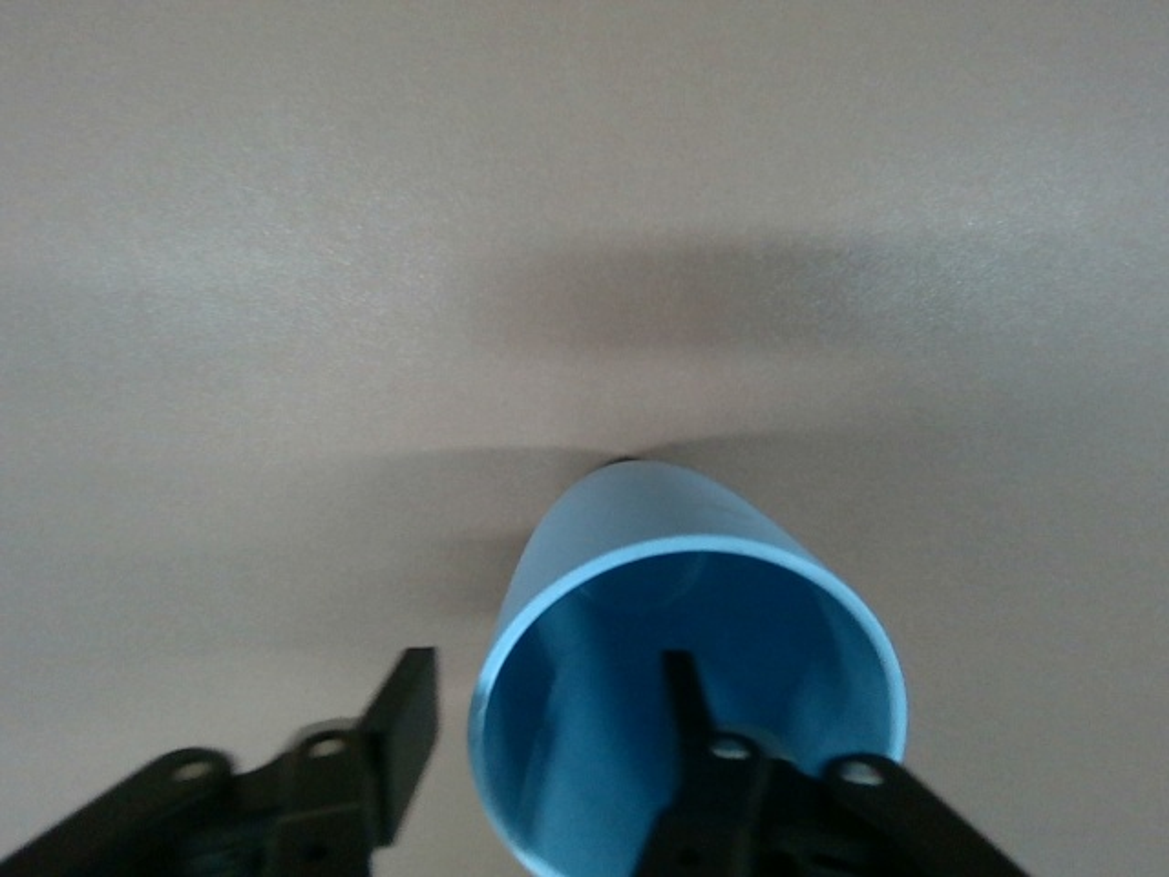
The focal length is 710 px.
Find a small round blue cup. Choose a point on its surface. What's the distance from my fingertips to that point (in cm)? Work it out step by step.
Where the fingertips would meet: pixel (545, 714), depth ~ 16.4 cm
Small round blue cup: pixel (578, 622), depth ~ 19.8 cm
Forward = object depth - fingertip depth = 19.8 - 16.4 = 3.4 cm
Right of the fingertips ~ 0.7 cm
Down from the fingertips ~ -1.3 cm
Total distance = sqrt(forward**2 + right**2 + down**2) = sqrt(3.4**2 + 0.7**2 + (-1.3)**2) = 3.7 cm
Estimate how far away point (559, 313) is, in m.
0.21
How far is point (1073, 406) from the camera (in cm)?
22.0
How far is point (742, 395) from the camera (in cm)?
21.5
